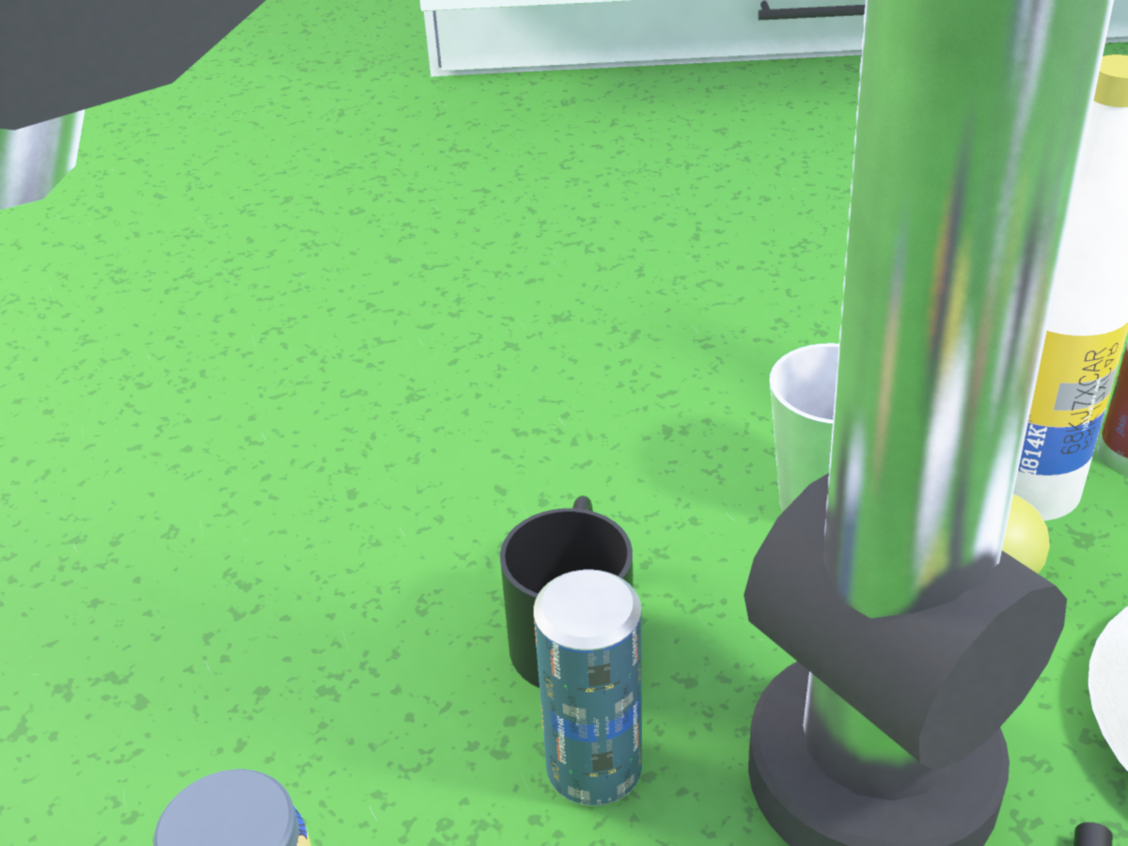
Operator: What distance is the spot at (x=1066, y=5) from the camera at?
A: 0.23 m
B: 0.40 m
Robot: B
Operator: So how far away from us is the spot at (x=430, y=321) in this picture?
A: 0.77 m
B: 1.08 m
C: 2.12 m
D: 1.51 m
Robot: B
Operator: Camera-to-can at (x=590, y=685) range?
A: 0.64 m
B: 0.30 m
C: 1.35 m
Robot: A
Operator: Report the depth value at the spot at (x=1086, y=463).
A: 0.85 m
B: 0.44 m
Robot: A
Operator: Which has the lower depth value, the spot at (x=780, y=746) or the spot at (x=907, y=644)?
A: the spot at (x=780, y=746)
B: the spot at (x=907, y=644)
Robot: B
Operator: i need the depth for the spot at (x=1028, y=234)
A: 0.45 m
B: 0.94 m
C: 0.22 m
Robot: A
